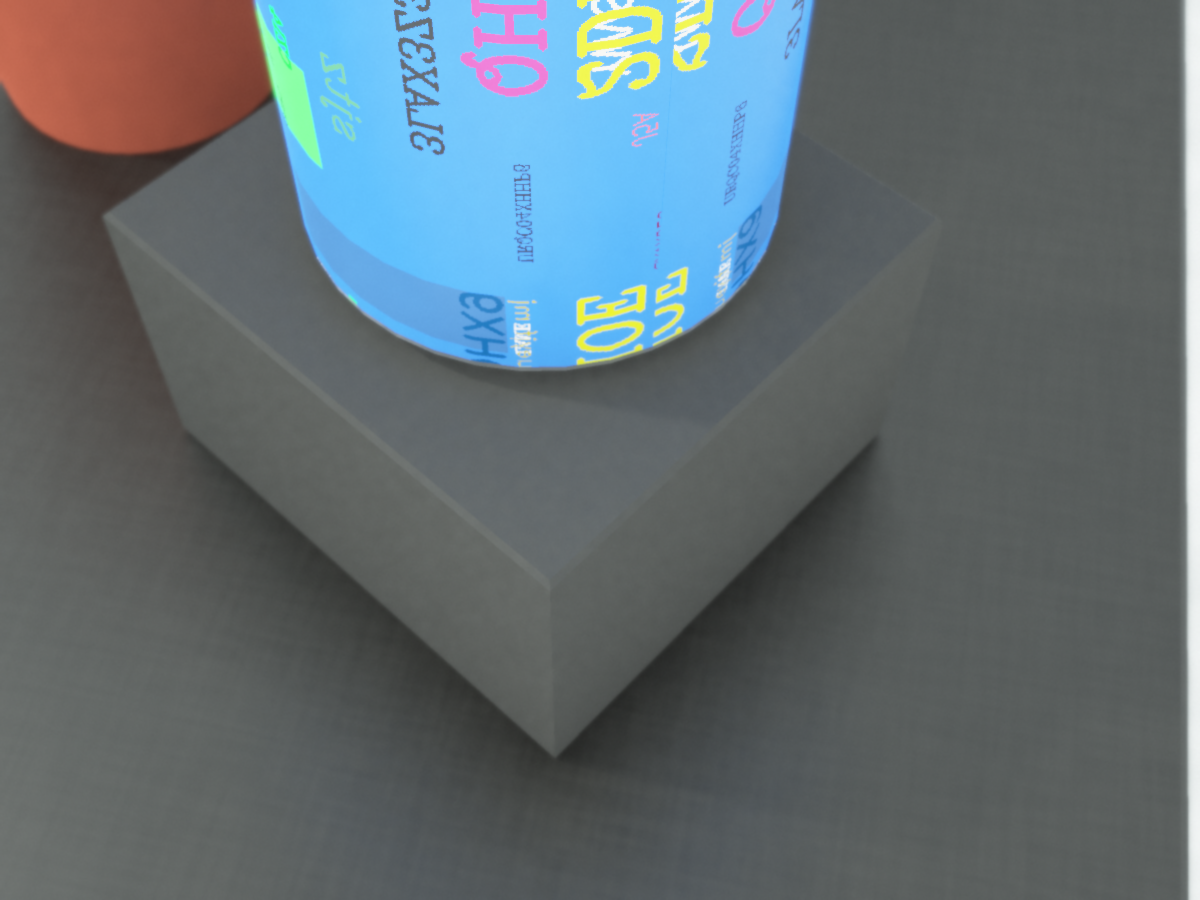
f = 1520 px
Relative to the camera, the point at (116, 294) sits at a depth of 0.27 meters.
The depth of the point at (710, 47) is 0.16 meters.
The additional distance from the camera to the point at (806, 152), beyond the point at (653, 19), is 0.07 meters.
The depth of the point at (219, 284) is 0.21 meters.
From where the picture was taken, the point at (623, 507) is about 0.19 meters away.
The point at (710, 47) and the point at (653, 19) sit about 0.01 meters from each other.
